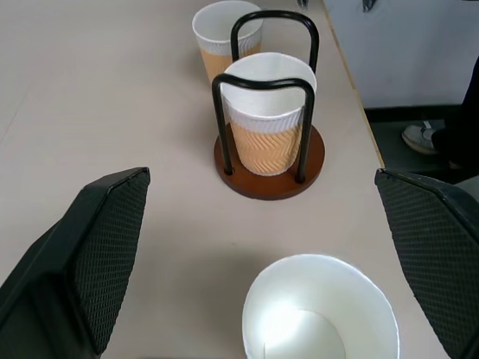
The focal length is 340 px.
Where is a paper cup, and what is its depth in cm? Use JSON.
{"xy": [310, 307], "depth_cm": 23.9}
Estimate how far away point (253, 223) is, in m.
0.296
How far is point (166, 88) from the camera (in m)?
0.406
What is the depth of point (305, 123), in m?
0.258
